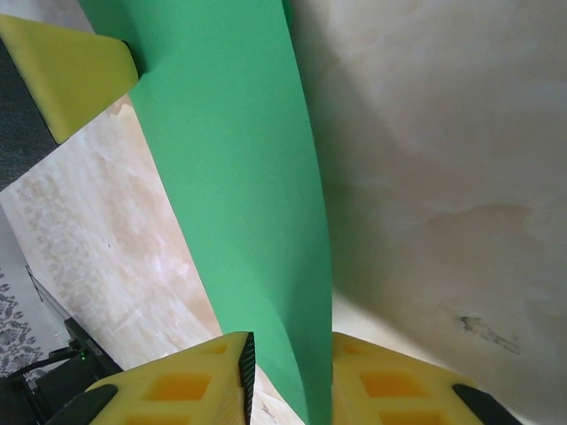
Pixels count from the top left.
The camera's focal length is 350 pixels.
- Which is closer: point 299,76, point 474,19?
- It's point 474,19.
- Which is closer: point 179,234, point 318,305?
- It's point 318,305.
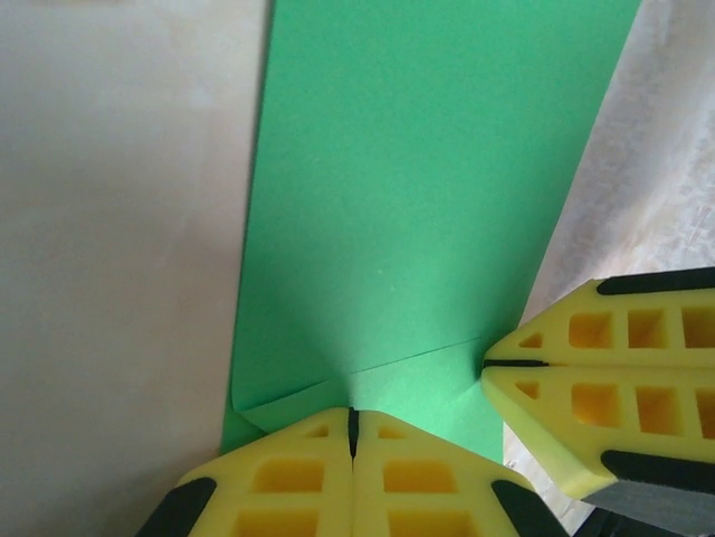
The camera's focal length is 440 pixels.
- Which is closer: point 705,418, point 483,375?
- It's point 705,418.
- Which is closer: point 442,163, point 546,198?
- It's point 442,163.
